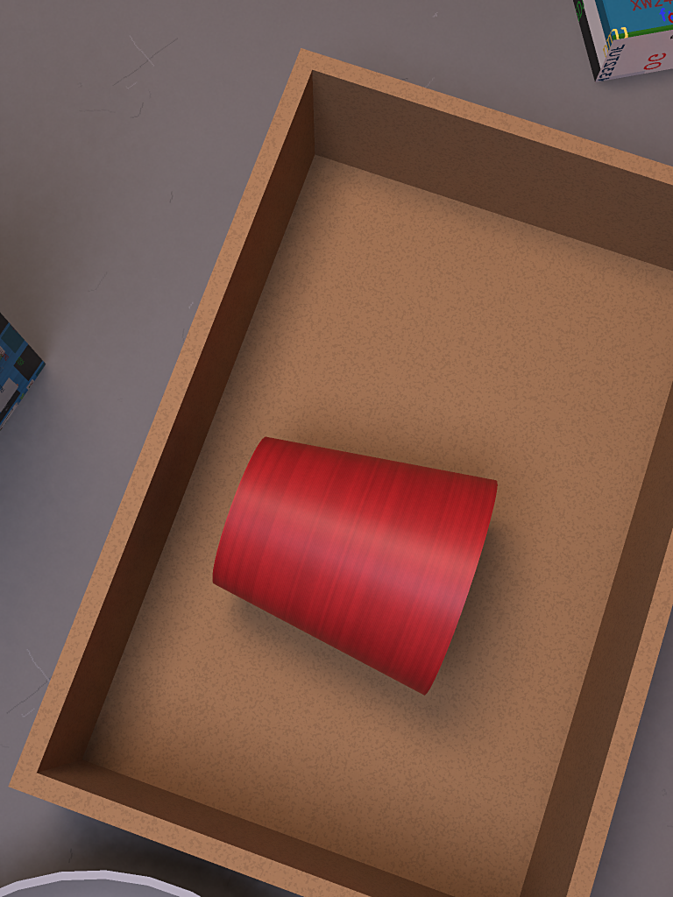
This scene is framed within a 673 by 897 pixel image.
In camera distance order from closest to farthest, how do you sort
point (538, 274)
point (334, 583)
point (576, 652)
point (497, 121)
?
point (334, 583) → point (497, 121) → point (576, 652) → point (538, 274)

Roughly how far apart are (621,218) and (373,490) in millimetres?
170

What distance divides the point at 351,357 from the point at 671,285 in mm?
148

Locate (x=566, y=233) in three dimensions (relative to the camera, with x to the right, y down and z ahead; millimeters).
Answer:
(104, -97, 501)

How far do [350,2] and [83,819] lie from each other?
1.277 feet

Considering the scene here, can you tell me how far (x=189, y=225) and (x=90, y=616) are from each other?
0.20 meters

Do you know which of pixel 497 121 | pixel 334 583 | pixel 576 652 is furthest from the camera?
pixel 576 652

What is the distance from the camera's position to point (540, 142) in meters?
0.43

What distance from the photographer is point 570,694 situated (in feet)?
1.51

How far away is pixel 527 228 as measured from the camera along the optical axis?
1.656ft

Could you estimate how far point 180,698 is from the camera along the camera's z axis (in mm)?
461

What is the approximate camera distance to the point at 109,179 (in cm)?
51.2

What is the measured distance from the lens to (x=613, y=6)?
49.1 cm

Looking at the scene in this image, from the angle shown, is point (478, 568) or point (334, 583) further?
point (478, 568)

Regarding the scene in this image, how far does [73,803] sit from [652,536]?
0.772 ft

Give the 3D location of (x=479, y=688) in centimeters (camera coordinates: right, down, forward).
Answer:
(6.0, 10.0, 46.2)

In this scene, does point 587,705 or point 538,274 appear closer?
point 587,705

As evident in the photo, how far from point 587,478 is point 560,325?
70 millimetres

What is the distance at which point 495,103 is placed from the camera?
52.1 cm

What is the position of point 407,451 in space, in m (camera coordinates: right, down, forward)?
(0.031, 0.001, 0.483)

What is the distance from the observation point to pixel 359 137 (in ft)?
1.58

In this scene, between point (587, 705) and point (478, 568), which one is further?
point (478, 568)

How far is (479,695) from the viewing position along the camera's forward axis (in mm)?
461
